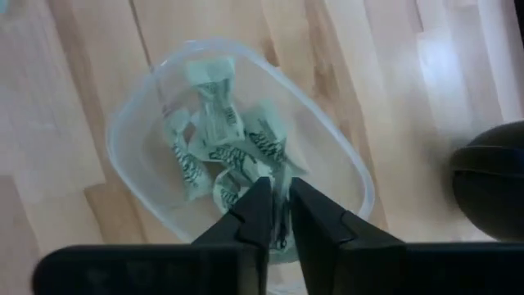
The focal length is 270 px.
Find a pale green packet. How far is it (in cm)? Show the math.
Pixel: (197, 179)
Endpoints: (173, 113), (200, 195)
Span in the image = √((200 − 173)² + (195 − 113)²) = 86 px
True span ≈ 5.3 cm
Depth = focal length × true span / span in the image = 270 × 5.3 / 86 = 16.6 cm
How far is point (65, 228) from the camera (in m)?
0.154
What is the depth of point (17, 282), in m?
0.147
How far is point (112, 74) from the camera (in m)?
0.163
